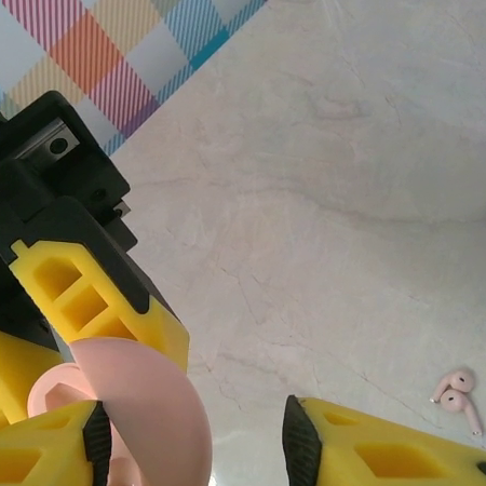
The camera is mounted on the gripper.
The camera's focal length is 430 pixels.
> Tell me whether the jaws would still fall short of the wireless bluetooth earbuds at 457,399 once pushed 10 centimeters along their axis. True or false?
True.
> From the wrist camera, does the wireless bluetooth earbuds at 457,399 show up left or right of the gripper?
Right.
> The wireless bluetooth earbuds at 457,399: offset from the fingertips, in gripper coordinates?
Right: 18.9 centimeters, down: 15.0 centimeters, forward: 16.0 centimeters.
